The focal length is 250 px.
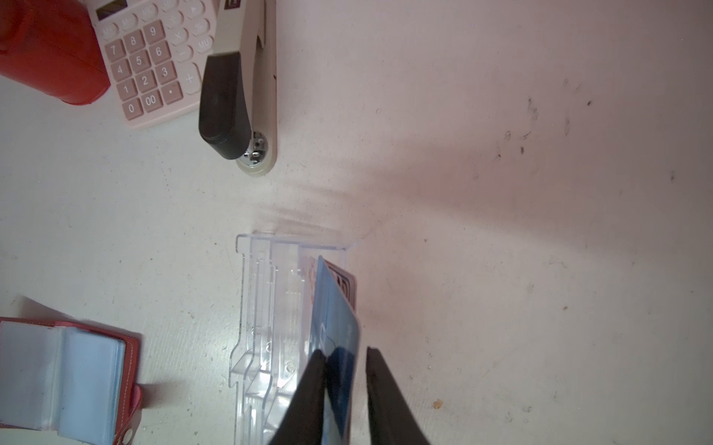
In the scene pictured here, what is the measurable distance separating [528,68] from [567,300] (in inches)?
6.51

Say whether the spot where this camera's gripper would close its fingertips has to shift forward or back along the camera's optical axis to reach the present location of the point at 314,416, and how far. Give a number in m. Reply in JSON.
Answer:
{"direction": "back", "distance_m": 0.029}

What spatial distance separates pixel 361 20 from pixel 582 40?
0.17 meters

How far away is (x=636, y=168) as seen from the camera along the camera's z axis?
176mm

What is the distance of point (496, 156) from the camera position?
7.56 inches

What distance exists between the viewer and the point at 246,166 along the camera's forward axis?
219mm

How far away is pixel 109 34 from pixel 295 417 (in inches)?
13.04

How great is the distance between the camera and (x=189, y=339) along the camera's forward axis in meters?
0.23

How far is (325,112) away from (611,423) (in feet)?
0.99

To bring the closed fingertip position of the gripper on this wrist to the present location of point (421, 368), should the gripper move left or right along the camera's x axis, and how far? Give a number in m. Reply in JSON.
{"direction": "right", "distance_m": 0.064}

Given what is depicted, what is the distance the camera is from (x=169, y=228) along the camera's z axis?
240 millimetres

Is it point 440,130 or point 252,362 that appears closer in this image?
point 440,130

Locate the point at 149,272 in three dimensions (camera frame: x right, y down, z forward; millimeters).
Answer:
(-186, 46, 242)

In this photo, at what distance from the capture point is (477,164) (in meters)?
0.19

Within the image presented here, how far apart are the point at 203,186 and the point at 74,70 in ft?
0.50

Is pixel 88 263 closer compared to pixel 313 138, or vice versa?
pixel 313 138

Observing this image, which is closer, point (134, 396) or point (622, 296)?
point (622, 296)

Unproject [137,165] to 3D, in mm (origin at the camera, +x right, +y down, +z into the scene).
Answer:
(-202, -52, 248)

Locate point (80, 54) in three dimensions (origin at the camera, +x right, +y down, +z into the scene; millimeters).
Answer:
(-237, -144, 227)

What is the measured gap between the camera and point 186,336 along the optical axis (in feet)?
0.77

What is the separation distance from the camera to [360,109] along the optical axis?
21.1 cm

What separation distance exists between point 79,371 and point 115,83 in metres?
0.26

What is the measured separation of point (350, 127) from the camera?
0.694 ft

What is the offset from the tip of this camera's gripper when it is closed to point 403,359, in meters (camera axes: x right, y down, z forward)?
(0.051, 0.053, 0.105)

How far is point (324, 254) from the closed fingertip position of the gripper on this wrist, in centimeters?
12.1
